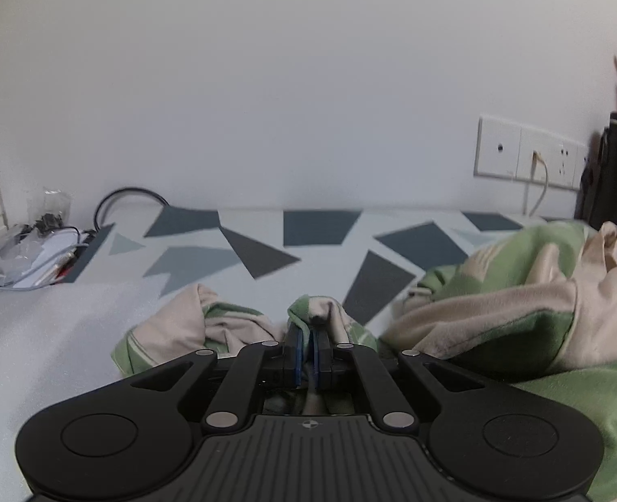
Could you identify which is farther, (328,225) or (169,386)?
(328,225)

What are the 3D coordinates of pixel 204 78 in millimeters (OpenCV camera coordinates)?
(-138, -232, 340)

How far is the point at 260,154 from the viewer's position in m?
0.391

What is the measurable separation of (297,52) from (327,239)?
0.247 metres

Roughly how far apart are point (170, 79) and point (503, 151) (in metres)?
0.507

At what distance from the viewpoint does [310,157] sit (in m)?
0.395

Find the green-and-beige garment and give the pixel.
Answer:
(510, 299)

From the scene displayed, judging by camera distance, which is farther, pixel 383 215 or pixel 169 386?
pixel 383 215

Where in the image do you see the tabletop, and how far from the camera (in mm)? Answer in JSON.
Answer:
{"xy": [324, 229], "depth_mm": 355}

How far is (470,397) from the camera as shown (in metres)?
0.062

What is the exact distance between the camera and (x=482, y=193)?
1.375 feet

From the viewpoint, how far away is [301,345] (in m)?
0.120

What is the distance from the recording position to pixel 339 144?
388 millimetres

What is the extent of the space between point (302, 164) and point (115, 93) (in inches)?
12.08

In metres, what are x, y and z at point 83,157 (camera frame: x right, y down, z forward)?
(-0.361, -0.153, 0.369)

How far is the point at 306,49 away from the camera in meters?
0.330

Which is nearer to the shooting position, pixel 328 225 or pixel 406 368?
pixel 406 368

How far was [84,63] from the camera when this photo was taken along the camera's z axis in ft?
1.001

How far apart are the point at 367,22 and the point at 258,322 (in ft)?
1.289
